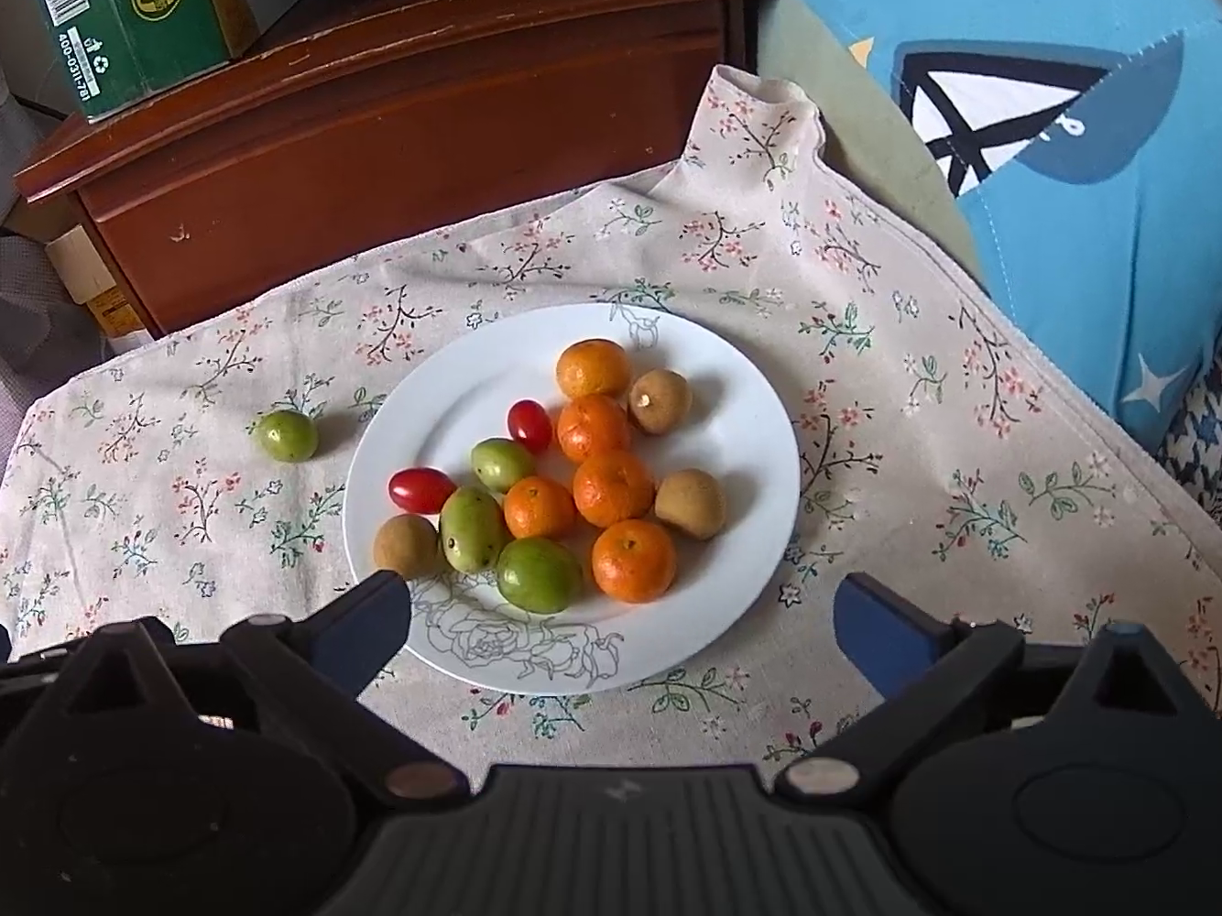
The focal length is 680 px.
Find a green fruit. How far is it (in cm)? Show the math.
Location: (540, 578)
Edge pixels: (496, 576), (582, 576)
Size in pixels = 582 - 496 = 86 px
Actual size ≈ 3.3 cm
Depth = focal length × actual size / size in pixels = 680 × 3.3 / 86 = 26.1 cm
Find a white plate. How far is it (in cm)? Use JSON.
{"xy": [454, 400], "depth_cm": 33.5}
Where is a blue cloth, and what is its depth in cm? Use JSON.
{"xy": [1100, 106], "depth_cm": 15.0}
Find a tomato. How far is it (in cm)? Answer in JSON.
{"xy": [419, 491], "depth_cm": 28.8}
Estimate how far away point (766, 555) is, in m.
0.261
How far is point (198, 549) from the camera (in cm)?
30.3
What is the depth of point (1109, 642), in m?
0.071
